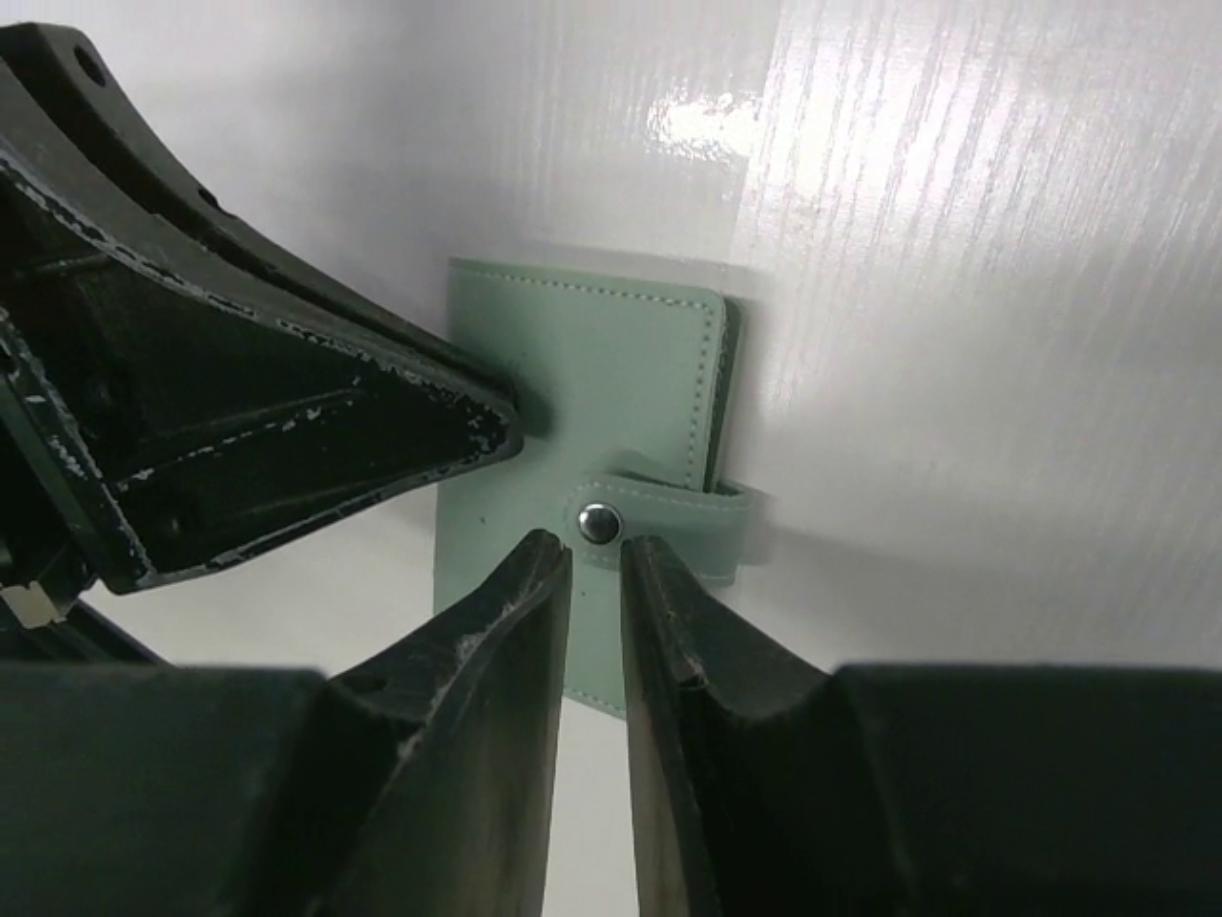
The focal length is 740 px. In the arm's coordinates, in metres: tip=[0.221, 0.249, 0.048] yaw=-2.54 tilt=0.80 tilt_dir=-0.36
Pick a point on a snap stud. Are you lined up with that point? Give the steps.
Snap stud: at (602, 522)
Spot straight below the gripper: (651, 513)
Offset right in the image ≈ -0.011 m
Offset up in the image ≈ -0.003 m
Image right, in the arm's axes = (cos(yaw), sin(yaw)) = (cos(-2.54), sin(-2.54)) = (-0.824, -0.566)
Image up, in the arm's axes = (-sin(yaw), cos(yaw)) = (0.566, -0.824)
Move = offset right * image right + offset up * image up = -0.011 * (-0.824, -0.566) + (-0.003) * (0.566, -0.824) = (0.007, 0.009) m
New position = tip + move = (0.221, 0.249) + (0.007, 0.009) = (0.228, 0.258) m
Distance to move = sqrt(0.007^2 + 0.009^2) = 0.011 m
Lined up (within 0.02 m)? 0.011 < 0.02, so yes
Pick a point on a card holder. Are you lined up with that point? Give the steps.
Card holder: at (594, 365)
Spot straight below the gripper: (651, 513)
Offset right in the image ≈ -0.017 m
Offset up in the image ≈ 0.032 m
Image right, in the arm's axes = (cos(yaw), sin(yaw)) = (cos(-2.54), sin(-2.54)) = (-0.824, -0.566)
Image up, in the arm's axes = (-sin(yaw), cos(yaw)) = (0.566, -0.824)
Move = offset right * image right + offset up * image up = -0.017 * (-0.824, -0.566) + 0.032 * (0.566, -0.824) = (0.032, -0.017) m
New position = tip + move = (0.221, 0.249) + (0.032, -0.017) = (0.253, 0.232) m
Distance to move = sqrt(0.032^2 + (-0.017)^2) = 0.036 m
Lined up (within 0.02 m)? 0.036 >= 0.02, so no
